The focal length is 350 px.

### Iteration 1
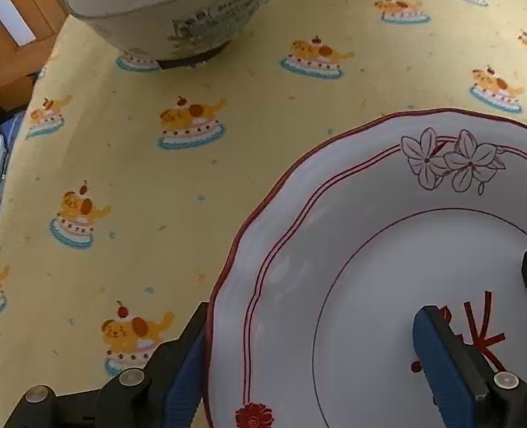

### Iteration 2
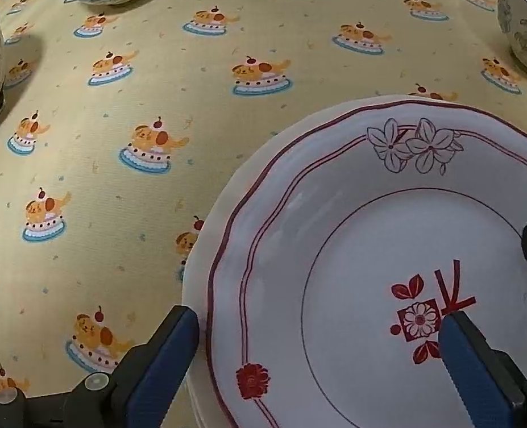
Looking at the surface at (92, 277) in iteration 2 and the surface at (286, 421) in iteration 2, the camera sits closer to the surface at (286, 421) in iteration 2.

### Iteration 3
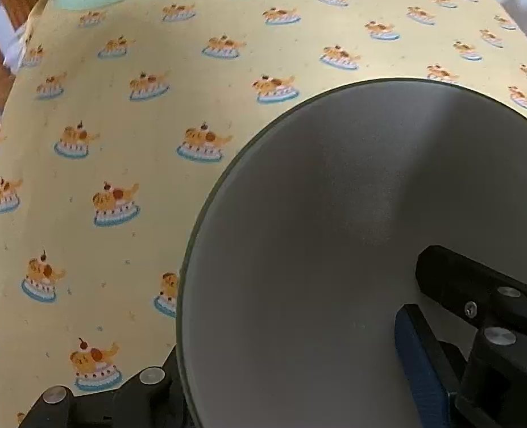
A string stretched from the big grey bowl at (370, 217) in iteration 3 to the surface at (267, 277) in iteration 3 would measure 4.0 cm.
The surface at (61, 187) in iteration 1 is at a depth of 18.0 cm.
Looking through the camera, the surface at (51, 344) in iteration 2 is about 16.2 cm away.
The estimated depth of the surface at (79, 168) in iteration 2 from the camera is 19.9 cm.
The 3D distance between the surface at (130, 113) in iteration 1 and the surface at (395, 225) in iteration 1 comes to 15.9 cm.
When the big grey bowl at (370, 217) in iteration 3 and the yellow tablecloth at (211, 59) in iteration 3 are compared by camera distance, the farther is the yellow tablecloth.
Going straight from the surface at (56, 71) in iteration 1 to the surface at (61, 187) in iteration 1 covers 10.7 cm.
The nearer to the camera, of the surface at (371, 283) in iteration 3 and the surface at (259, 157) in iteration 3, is the surface at (259, 157) in iteration 3.
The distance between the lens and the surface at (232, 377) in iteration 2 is 11.3 cm.
